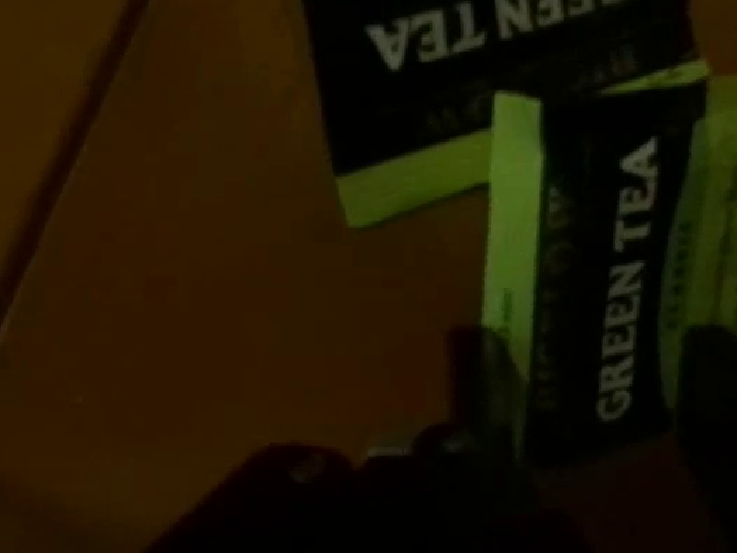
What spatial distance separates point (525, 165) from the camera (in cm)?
15.8

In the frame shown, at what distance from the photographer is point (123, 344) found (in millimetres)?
152

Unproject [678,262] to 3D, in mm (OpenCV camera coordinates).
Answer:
(53, -2, 174)

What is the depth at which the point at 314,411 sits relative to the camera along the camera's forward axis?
0.167 m

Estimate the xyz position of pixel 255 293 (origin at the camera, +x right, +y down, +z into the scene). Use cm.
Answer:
(-1.7, 0.3, 15.7)

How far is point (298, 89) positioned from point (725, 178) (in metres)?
0.076

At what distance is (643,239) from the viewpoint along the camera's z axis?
6.63 inches

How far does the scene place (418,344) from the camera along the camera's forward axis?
0.171 metres

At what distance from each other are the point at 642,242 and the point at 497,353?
33 mm

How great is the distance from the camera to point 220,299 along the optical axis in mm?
155

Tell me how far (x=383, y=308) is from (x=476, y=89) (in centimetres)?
3.8

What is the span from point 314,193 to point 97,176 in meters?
0.032

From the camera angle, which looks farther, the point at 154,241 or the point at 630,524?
the point at 630,524

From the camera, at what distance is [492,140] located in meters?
0.163

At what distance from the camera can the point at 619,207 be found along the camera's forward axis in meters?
0.164

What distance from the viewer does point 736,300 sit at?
18.6 centimetres

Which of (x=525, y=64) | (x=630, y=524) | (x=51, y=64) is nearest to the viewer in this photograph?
(x=51, y=64)

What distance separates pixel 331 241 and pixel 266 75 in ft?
0.090

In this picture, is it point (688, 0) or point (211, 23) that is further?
point (688, 0)

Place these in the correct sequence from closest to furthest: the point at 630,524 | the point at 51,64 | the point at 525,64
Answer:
1. the point at 51,64
2. the point at 525,64
3. the point at 630,524

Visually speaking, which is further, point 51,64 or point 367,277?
point 367,277

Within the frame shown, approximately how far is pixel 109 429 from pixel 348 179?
2.03 inches

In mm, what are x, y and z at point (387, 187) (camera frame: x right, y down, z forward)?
(3, -14, 160)
